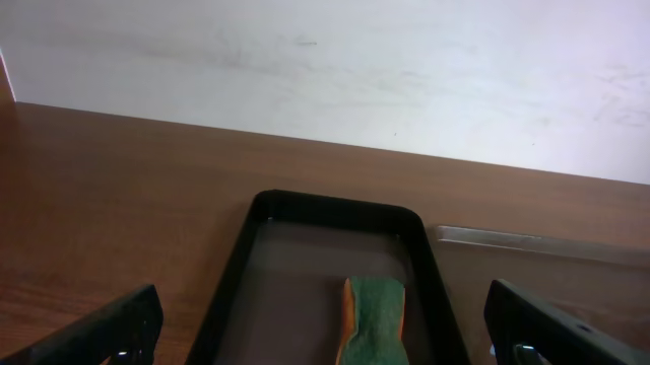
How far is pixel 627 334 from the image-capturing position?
1.046 ft

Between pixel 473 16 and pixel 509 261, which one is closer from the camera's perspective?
pixel 509 261

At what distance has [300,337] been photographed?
0.873 feet

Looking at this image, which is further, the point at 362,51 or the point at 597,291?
the point at 362,51

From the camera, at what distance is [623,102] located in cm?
58.4

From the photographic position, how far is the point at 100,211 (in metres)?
0.367

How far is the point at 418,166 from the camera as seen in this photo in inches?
23.11

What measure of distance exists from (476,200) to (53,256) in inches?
21.00

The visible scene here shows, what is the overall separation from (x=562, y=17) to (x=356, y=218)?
47.4cm

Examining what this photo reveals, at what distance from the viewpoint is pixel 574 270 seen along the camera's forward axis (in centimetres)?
39.4

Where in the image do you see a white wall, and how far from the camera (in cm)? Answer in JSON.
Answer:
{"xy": [325, 61], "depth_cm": 55.8}

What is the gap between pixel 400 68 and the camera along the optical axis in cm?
56.2

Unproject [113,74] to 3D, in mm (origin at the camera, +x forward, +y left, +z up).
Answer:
(571, 375, 190)

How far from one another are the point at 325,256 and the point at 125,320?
11.06 inches

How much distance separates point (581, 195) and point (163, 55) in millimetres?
771

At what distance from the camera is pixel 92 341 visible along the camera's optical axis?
6.8cm

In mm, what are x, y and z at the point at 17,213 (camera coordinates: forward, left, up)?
(346, 328, -32)
